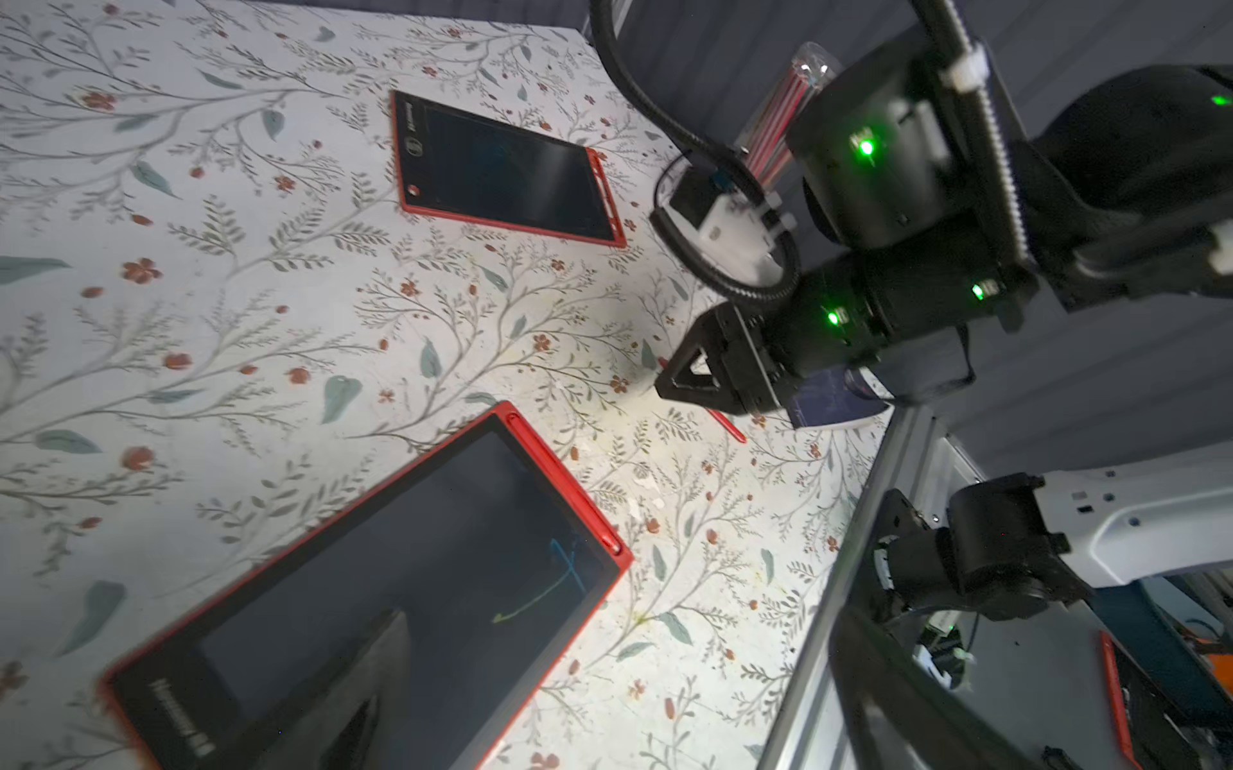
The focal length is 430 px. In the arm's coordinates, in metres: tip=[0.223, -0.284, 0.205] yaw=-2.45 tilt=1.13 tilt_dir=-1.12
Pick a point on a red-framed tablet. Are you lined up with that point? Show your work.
Red-framed tablet: at (485, 172)
Where the gripper would land if lowered vertically: (462, 672)
Offset right in the picture ≈ -0.055 m (measured in the arm's xy plane; from this camera angle, the point appears right of the landing spot)
Offset up in the picture ≈ 0.384 m
Picture right, in the arm's axes = (cos(yaw), sin(yaw)) = (cos(-2.45), sin(-2.45)) = (-0.770, -0.638)
Picture up, in the arm's axes = (-sin(yaw), cos(yaw)) = (0.638, -0.770)
Move = offset right × picture right + offset up × picture up = -0.055 × (-0.770, -0.638) + 0.384 × (0.638, -0.770) = (0.287, -0.261) m
Target = tip + move = (0.223, -0.284) + (0.287, -0.261) = (0.510, -0.545) m
Length of the move = √(0.287² + (-0.261)²) = 0.388 m
Lined up (within 0.02 m)? 0.388 ≥ 0.02, so no
